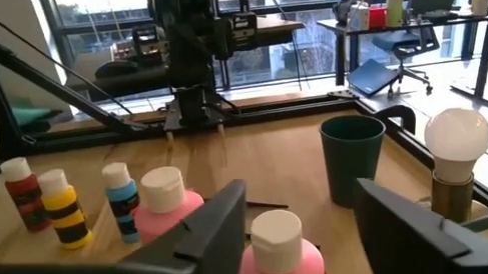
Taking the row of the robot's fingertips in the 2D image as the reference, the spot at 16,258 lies below it.
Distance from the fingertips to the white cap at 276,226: 65 millimeters.
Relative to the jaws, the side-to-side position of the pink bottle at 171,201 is 81 millimeters to the left.
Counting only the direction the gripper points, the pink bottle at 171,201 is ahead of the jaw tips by 94 millimeters.
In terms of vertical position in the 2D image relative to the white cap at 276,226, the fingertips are further up.
